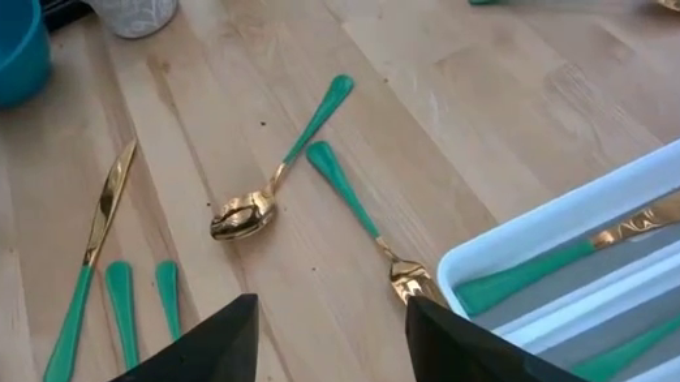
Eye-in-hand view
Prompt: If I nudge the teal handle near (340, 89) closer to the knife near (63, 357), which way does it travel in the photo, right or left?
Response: left

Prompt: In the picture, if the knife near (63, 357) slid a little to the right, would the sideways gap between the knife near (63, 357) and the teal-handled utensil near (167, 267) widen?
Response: no

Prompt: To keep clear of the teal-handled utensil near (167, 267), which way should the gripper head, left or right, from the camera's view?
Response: right

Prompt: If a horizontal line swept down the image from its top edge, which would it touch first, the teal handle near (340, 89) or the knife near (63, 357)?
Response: the teal handle

